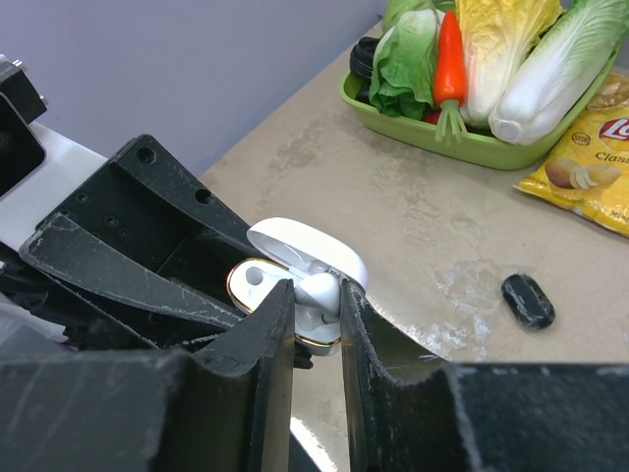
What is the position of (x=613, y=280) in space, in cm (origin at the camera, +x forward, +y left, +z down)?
(42.5, -32.4, 4.3)

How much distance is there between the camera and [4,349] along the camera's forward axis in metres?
0.667

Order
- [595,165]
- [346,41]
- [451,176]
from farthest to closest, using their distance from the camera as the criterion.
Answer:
[346,41]
[451,176]
[595,165]

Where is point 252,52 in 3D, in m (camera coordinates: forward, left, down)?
(0.733, 0.134, -0.361)

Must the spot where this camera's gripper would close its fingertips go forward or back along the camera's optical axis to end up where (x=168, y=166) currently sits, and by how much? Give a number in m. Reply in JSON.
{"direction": "forward", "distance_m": 0.032}

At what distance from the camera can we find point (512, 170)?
53.7cm

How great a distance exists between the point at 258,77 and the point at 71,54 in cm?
32.3

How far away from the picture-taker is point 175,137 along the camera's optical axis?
71.8cm

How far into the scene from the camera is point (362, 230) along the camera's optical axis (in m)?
0.567

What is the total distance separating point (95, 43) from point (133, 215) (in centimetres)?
54.0

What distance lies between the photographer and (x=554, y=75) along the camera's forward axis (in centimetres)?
42.2

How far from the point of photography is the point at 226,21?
2.213 feet

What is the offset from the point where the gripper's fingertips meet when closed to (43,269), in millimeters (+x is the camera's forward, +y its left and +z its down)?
(0, 108, -7)

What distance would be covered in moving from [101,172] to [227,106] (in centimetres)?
63.2

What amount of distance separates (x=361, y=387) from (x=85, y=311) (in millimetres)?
279

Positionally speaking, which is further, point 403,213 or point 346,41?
point 346,41

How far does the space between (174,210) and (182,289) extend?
0.042 meters

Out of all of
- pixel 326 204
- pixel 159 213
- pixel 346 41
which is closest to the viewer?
pixel 159 213

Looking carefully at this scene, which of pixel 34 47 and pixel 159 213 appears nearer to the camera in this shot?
pixel 159 213

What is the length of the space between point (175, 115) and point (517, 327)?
64.3cm

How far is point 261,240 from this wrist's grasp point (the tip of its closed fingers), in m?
0.030

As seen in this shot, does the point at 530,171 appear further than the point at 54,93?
No

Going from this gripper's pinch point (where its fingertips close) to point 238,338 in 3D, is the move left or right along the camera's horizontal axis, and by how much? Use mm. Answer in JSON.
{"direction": "left", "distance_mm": 18}

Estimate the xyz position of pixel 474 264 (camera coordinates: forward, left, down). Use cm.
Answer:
(48.7, -19.2, 2.8)

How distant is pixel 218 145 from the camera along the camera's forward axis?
78.2 cm

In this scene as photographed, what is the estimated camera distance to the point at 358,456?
8.4 cm

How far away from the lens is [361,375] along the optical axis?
7.8 centimetres
